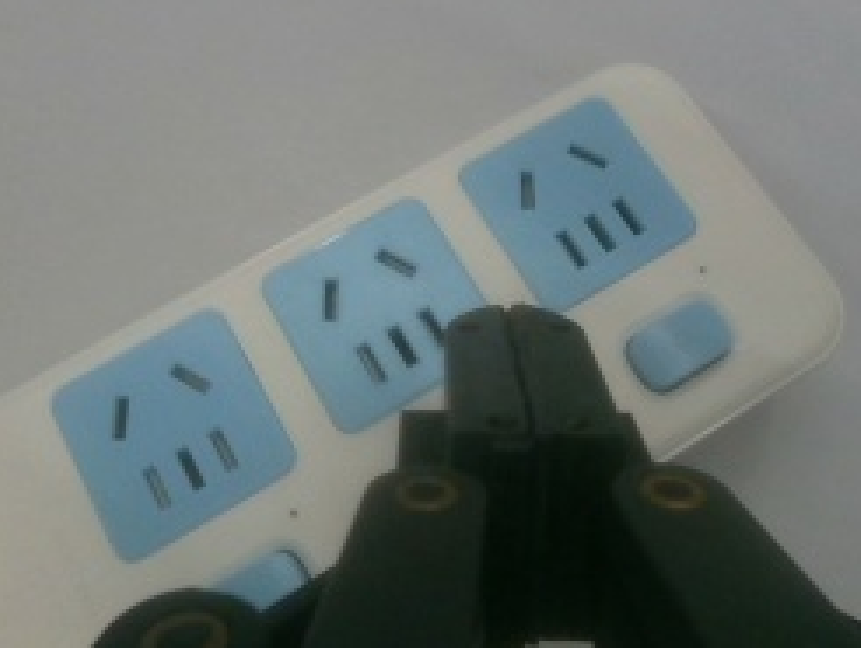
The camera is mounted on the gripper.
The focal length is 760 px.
(1) After a horizontal mirror of the image, is the blue switch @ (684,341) found to the left or right of the power strip?
Solution: left
(2) In a Cartesian frame with y pointing up over the image, would subtracting the y of the power strip from the y of the blue switch give a positive or negative number?
Solution: positive
(3) A sideways reach starts at the blue switch and ends at the power strip. Which image direction is that, left or right?
Solution: left
